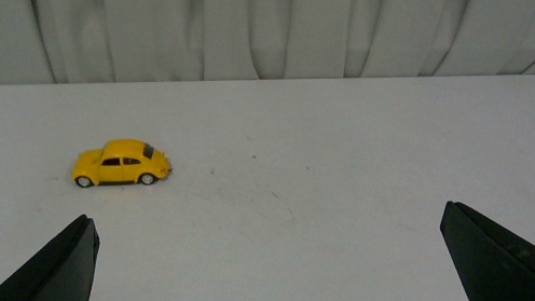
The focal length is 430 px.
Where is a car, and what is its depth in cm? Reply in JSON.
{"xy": [125, 160], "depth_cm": 47.5}
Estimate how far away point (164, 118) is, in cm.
64.5
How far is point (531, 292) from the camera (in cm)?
7.5
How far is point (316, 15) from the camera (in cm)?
62.7
